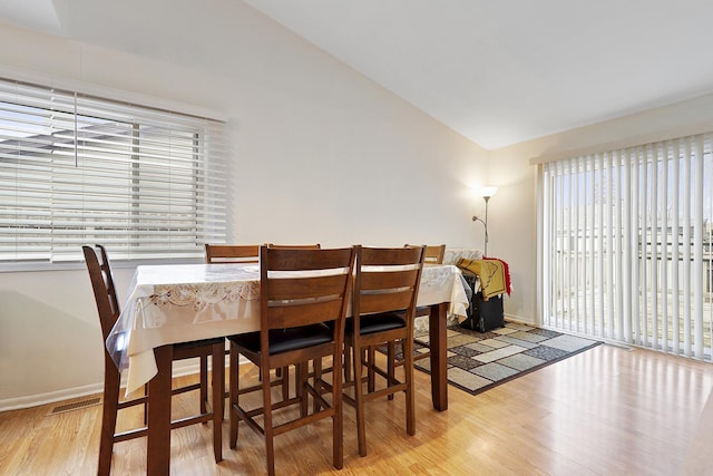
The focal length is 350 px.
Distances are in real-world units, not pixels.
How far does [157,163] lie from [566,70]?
11.0ft

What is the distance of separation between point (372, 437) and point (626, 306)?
299 centimetres

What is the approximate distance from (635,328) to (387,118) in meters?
3.21

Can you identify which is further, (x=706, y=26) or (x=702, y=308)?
(x=702, y=308)

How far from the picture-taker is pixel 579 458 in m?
1.63

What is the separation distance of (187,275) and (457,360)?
227cm

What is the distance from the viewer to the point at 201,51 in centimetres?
269

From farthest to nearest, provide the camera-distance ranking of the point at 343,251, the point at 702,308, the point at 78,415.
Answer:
the point at 702,308
the point at 78,415
the point at 343,251

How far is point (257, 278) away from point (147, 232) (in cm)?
148

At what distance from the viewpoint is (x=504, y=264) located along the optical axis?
399 cm

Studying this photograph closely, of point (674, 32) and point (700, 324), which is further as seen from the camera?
point (700, 324)

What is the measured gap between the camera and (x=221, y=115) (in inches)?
108

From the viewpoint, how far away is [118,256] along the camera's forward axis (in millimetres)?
2432

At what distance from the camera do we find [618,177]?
11.2 feet

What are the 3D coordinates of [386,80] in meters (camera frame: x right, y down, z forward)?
(0.31, -1.63, 3.59)

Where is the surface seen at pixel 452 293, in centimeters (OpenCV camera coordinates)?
(57, 33, 205)

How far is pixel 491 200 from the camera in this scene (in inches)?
183

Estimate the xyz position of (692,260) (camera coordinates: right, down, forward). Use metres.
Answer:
(2.88, 0.19, 2.97)

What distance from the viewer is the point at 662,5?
218 cm

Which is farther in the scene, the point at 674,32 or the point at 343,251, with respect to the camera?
the point at 674,32

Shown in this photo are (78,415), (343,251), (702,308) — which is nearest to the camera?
(343,251)

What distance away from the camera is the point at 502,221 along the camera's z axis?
448cm

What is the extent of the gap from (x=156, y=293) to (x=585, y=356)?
3.39 m
